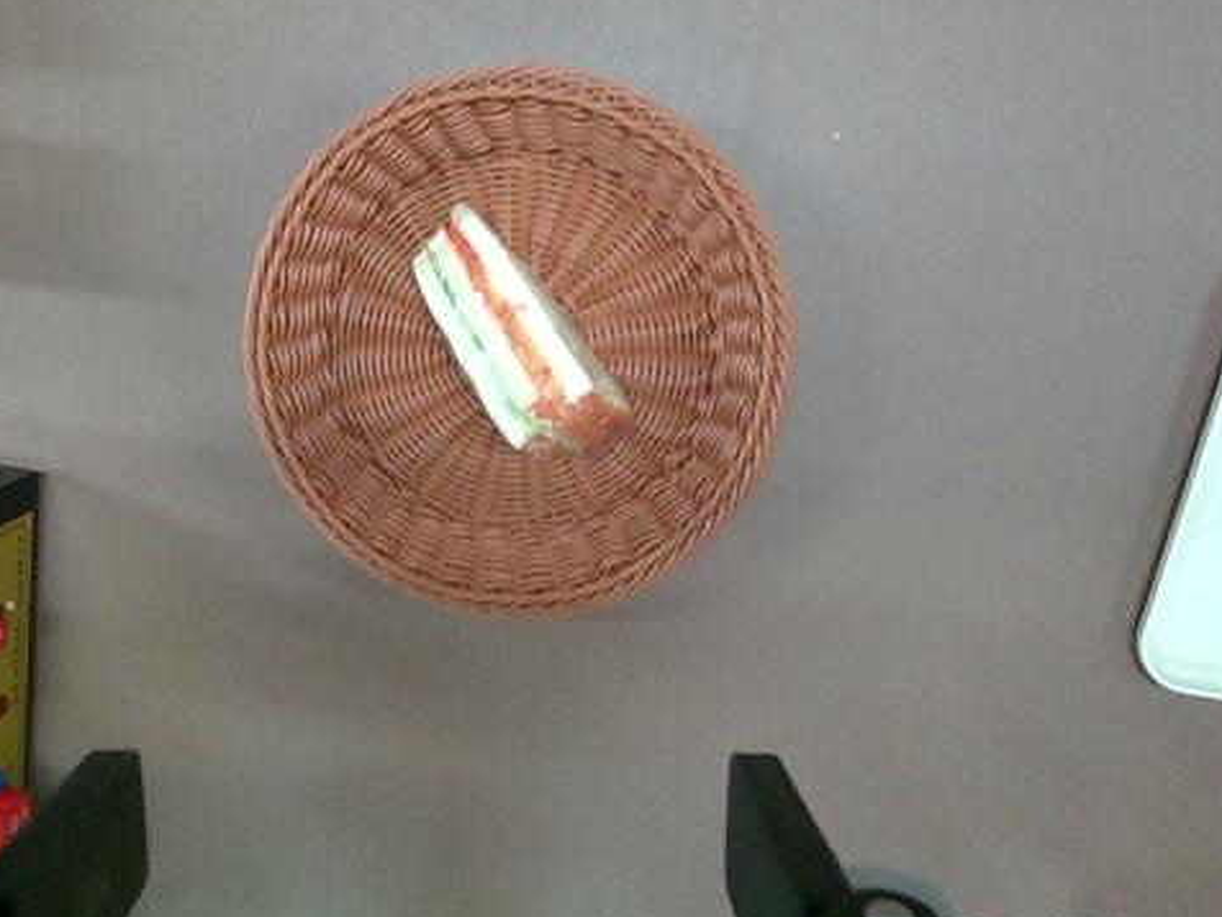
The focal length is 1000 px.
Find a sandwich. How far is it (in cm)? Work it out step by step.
Position in the image: (517, 330)
Edges: (466, 373), (553, 305)
Apparent span = sqrt((553 - 466)^2 + (373 - 305)^2) = 110 px
Real span ≈ 5.4 cm
Distance from the camera = focal length * real span / apparent span = 1000 * 5.4 / 110 = 49.1 cm
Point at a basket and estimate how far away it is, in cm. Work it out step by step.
Position in the image: (345, 450)
Edges: (325, 147), (712, 533)
Apparent span = sqrt((712 - 325)^2 + (533 - 147)^2) = 547 px
Real span ≈ 29.0 cm
Distance from the camera = focal length * real span / apparent span = 1000 * 29.0 / 547 = 53.0 cm
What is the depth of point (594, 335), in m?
0.559
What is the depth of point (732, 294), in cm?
53.7
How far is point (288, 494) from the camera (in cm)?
61.0
